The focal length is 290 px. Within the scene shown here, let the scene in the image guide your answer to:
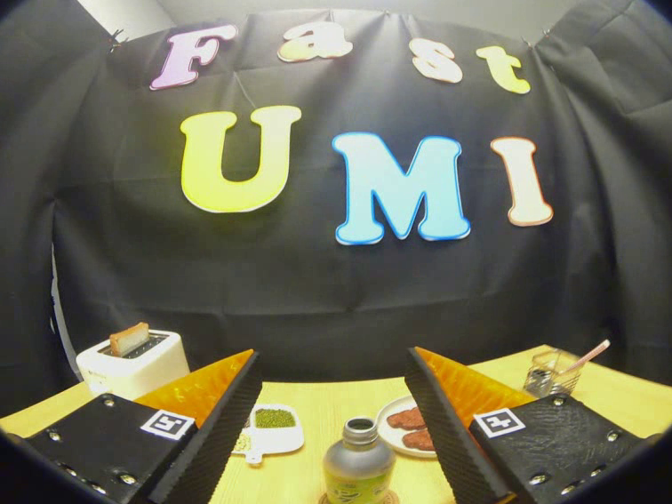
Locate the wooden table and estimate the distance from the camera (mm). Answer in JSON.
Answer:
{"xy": [328, 405], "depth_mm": 475}

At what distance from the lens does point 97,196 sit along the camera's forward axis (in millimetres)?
592

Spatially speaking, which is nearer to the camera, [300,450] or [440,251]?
[300,450]

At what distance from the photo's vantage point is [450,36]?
690 millimetres

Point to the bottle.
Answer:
[358, 466]

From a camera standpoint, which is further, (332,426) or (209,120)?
(209,120)

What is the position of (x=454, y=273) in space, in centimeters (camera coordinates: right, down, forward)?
(28.2, 6.1, 65.4)

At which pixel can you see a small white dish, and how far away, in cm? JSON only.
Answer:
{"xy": [276, 434], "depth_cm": 35.9}

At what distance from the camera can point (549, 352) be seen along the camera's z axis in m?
0.420

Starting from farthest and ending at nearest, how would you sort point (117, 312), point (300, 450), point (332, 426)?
point (117, 312) > point (332, 426) > point (300, 450)

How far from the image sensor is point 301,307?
2.064 ft

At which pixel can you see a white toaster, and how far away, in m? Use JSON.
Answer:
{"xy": [132, 361], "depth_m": 0.310}

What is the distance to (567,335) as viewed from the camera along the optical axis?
2.204ft

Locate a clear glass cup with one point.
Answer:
[552,372]

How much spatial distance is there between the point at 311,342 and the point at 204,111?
71.2 centimetres

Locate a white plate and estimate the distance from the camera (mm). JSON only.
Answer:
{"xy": [399, 427], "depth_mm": 354}

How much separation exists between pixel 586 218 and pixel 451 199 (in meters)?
0.506

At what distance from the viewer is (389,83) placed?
660mm

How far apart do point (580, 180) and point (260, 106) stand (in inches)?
39.11

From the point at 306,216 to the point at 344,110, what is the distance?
1.066ft

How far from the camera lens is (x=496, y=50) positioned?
27.65 inches

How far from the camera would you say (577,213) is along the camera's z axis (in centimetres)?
67.3

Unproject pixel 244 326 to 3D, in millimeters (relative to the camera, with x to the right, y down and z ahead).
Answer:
(-206, 196, 621)
